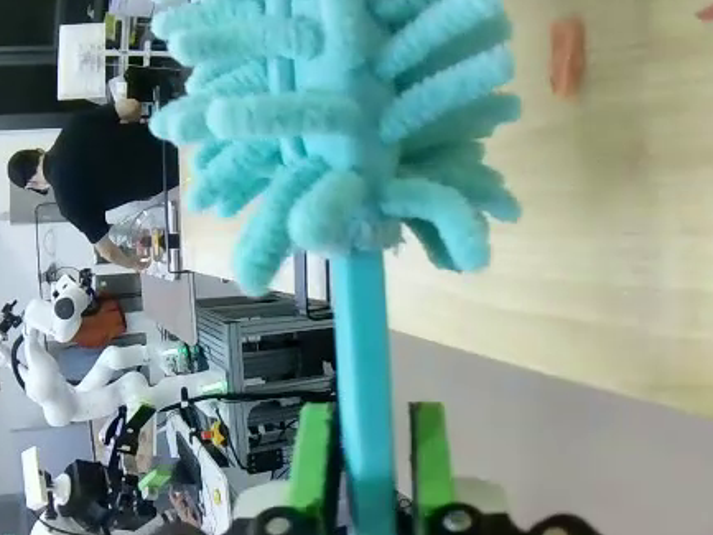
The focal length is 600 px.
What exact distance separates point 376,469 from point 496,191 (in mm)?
61

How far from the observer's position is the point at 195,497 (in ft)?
8.524

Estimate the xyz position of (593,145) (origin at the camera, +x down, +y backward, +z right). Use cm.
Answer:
(-4.3, -19.3, 8.2)

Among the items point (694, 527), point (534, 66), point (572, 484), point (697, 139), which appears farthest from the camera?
point (572, 484)

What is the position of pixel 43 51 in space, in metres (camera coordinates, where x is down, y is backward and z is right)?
(-2.315, -5.477, -3.333)

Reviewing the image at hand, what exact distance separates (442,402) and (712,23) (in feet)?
2.437

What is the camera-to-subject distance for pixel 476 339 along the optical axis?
25.6cm

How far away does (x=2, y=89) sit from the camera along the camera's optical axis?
17.651 feet

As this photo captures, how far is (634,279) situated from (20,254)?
22.510ft

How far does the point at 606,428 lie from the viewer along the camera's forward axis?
23.00 inches

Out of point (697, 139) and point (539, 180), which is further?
point (539, 180)

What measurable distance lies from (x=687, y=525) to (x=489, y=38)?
0.574 m

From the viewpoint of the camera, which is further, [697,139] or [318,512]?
[697,139]

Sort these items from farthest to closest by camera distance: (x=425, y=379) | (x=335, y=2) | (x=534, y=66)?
(x=425, y=379) → (x=534, y=66) → (x=335, y=2)

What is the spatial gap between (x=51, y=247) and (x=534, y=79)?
22.222 ft

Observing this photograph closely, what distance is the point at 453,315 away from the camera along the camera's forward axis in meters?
0.269

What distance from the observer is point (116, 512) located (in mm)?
663

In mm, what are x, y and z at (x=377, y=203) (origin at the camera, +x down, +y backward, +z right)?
(-12, -107, 4)

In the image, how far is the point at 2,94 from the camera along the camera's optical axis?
5389 mm

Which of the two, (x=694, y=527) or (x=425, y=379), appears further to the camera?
(x=425, y=379)

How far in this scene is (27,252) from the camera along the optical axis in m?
5.924

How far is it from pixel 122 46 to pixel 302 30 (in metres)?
6.561

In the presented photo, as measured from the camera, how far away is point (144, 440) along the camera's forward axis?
0.716m
